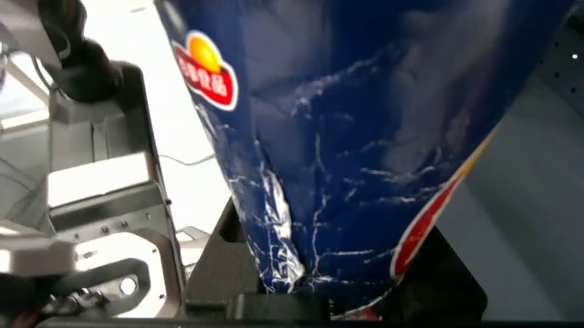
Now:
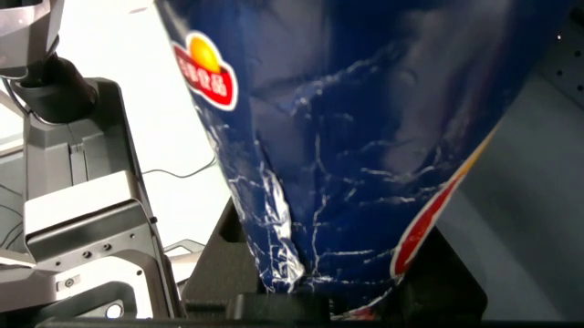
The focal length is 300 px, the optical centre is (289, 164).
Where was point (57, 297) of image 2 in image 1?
[76, 266]
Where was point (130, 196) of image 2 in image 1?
[148, 177]
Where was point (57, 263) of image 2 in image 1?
[77, 236]
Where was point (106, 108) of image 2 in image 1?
[128, 92]
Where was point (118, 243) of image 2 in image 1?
[134, 221]
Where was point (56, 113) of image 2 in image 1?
[80, 92]
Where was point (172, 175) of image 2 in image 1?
[178, 162]
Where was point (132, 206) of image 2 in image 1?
[150, 187]
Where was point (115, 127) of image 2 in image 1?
[136, 110]
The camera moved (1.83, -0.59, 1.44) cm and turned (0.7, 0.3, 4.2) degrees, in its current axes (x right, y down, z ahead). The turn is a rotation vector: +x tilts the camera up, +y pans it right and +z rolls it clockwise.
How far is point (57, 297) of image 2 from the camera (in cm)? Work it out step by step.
Same point in image 1: (76, 266)
Lens distortion: small
Without the rotation = (76, 266) rotated by (-0.7, -0.3, -4.2) degrees = (81, 286)
Shift in x = 81 - 57 = 24 px
Pixels from centre = 81 - 289 = -208 px
Depth = (focal length × move right - pixels from centre × move ahead) / shift = (300 × 1.83 - (-208) × 1.44) / 24 = (549 - (-299.52)) / 24 = 848.52 / 24 = 35.4 cm
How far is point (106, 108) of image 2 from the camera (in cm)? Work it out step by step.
Same point in image 1: (128, 92)
Lens distortion: small
Without the rotation = (128, 92) rotated by (-0.7, -0.3, -4.2) degrees = (122, 108)
Shift in x = 122 - 106 = 16 px
Pixels from centre = 122 - 289 = -167 px
Depth = (focal length × move right - pixels from centre × move ahead) / shift = (300 × 1.83 - (-167) × 1.44) / 16 = (549 - (-240.48)) / 16 = 789.48 / 16 = 49.3 cm
